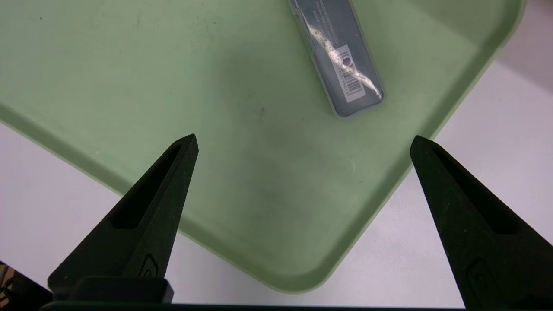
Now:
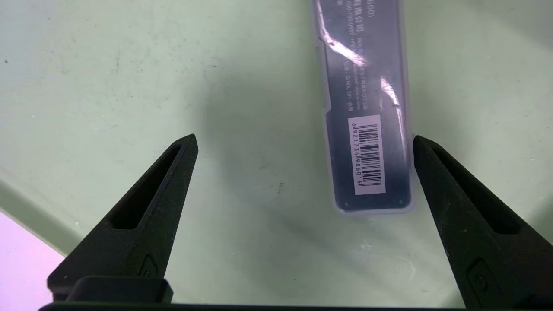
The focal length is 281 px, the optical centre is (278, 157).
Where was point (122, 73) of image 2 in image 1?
[142, 28]
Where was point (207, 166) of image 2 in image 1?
[208, 98]
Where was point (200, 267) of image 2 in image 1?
[201, 180]
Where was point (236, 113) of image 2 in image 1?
[230, 57]
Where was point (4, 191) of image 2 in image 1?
[32, 129]
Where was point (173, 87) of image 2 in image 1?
[183, 38]
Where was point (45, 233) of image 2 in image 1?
[70, 161]
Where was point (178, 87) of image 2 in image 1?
[186, 39]
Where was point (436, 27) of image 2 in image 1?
out of view
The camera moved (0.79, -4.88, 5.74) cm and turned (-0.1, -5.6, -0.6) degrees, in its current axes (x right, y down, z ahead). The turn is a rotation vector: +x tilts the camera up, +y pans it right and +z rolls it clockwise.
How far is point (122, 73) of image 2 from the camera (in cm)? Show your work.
Same point in image 1: (142, 28)
Lens distortion: small
With the camera's turn undone = (142, 28) rotated by (0.1, 5.6, 0.6) degrees = (176, 31)
Shift in x = 176 - 122 = 54 px
Pixels from centre = 176 - 278 = -102 px
Depth = (focal length * move right - pixels from centre * move ahead) / shift = (281 * 0.79 - (-102) * 5.74) / 54 = (221.99 - (-585.48)) / 54 = 807.47 / 54 = 15.0 cm
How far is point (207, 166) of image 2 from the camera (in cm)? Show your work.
Same point in image 1: (208, 98)
Lens distortion: small
With the camera's turn undone = (208, 98) rotated by (0.1, 5.6, 0.6) degrees = (237, 98)
Shift in y = 98 - 166 = -68 px
Pixels from centre = 98 - 157 = -59 px
Depth = (focal length * move down - pixels from centre * move ahead) / shift = (281 * (-4.88) - (-59) * 5.74) / (-68) = (-1371.28 - (-338.66)) / (-68) = -1032.62 / (-68) = 15.2 cm
